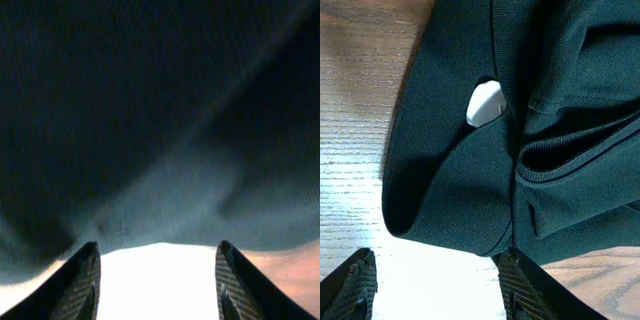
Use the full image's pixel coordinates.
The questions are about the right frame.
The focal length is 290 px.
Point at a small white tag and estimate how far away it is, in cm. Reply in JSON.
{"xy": [485, 103], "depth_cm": 16.6}
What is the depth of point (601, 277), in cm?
24.3
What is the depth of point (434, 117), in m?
0.165
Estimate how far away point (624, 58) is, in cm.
13.8
